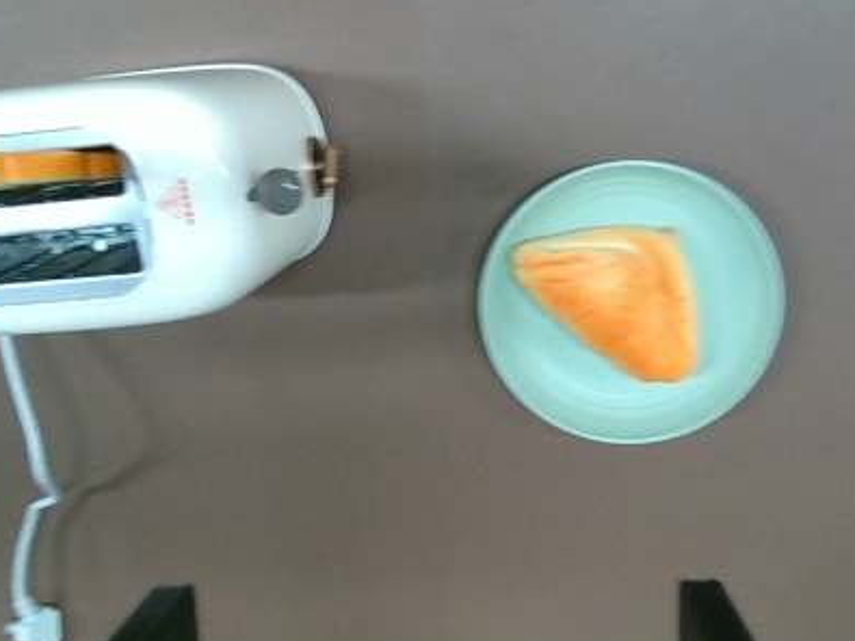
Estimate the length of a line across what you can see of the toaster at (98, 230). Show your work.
Real size ≈ 12.7 cm
Edge pixels: (77, 82), (112, 324)
Size in pixels = sqrt((112 - 77)^2 + (324 - 82)^2) = 245 px
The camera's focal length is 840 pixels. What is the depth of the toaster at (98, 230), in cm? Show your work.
Depth = focal length * real size / size in pixels = 840 * 12.7 / 245 = 43.5 cm
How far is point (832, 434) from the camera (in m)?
0.60
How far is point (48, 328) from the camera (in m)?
0.46
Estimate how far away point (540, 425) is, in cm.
61.8
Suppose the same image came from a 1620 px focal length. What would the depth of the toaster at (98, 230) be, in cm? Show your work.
Depth = focal length * real size / size in pixels = 1620 * 12.7 / 245 = 84.0 cm
